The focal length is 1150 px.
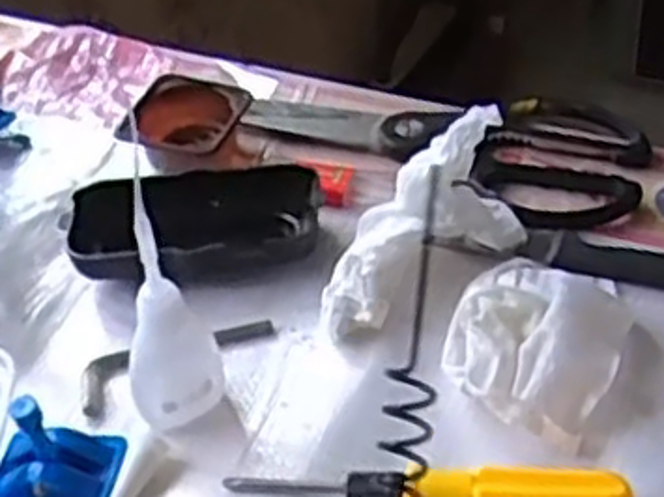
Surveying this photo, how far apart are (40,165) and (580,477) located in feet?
1.035

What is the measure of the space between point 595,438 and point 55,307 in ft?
0.782

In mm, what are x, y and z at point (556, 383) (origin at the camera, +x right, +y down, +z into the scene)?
(86, 52, 436)

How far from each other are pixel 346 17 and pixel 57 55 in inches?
43.04

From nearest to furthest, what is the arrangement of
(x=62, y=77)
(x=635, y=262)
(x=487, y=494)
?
1. (x=487, y=494)
2. (x=635, y=262)
3. (x=62, y=77)

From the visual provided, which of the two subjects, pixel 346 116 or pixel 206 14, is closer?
pixel 346 116

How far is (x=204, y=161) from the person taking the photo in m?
0.567

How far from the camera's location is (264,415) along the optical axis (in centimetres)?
46.6

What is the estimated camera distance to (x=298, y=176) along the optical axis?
1.762 ft

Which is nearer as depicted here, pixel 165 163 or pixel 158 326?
pixel 158 326

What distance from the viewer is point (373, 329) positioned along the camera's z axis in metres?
0.482

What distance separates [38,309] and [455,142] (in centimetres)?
19.4

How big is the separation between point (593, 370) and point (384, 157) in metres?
0.180

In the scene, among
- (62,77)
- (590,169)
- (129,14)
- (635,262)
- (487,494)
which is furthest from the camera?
(129,14)

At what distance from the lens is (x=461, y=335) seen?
46.5 centimetres

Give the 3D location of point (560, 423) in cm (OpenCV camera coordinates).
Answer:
(8.6, 6.6, 43.4)

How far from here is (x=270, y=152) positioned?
1.918 feet

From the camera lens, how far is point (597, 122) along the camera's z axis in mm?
589

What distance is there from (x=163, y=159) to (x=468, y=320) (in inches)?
7.30

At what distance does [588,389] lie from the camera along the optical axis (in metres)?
0.438

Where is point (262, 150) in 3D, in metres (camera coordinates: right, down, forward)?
(-0.034, -0.050, 0.585)

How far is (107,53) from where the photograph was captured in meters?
0.669
